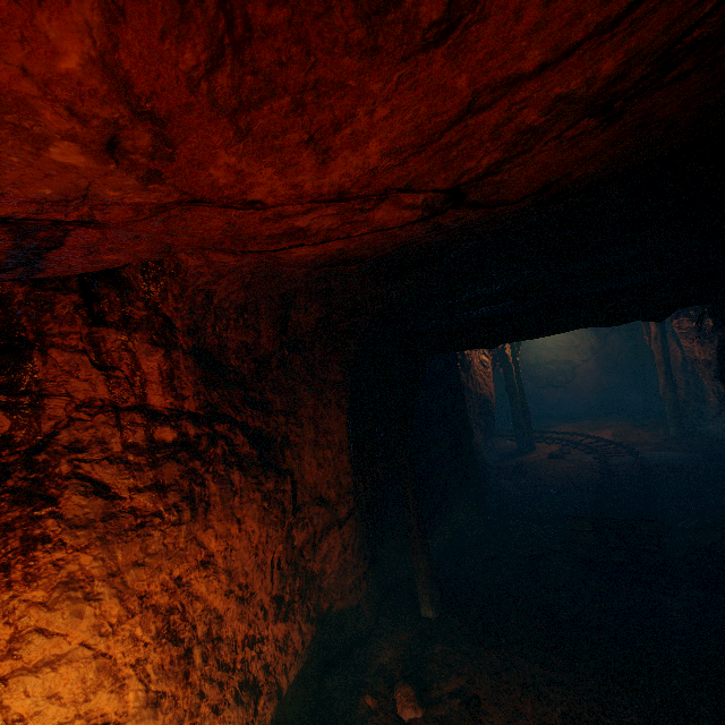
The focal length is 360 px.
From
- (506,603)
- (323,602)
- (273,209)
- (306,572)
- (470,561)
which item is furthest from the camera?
(470,561)

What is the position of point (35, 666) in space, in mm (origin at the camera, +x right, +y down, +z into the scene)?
(-1854, 1726, 2057)

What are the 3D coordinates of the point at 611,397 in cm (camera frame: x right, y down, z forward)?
(998, 139, 1455)

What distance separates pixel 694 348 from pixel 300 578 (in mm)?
10489

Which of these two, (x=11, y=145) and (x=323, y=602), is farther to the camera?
(x=323, y=602)

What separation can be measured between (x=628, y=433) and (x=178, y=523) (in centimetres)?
1303

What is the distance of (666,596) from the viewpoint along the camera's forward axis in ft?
15.8

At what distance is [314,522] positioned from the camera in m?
4.36

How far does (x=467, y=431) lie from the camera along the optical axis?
7.30m

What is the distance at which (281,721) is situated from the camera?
3.52 metres

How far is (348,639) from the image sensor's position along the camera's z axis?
4.87 m

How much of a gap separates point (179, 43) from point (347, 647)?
19.9 feet

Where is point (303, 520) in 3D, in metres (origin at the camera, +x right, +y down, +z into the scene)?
(-0.69, 1.84, 4.22)

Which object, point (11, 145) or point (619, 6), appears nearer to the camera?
point (619, 6)

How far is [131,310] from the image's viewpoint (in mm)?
2303

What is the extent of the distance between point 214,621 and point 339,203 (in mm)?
3414

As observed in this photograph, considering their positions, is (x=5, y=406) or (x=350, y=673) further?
(x=350, y=673)

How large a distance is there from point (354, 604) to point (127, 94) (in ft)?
18.8

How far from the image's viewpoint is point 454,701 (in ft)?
12.9

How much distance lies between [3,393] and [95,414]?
472 mm

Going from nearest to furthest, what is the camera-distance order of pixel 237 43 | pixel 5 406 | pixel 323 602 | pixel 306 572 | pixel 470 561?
pixel 237 43
pixel 5 406
pixel 306 572
pixel 323 602
pixel 470 561

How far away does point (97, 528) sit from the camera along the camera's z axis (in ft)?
7.84

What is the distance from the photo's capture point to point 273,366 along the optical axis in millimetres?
3828
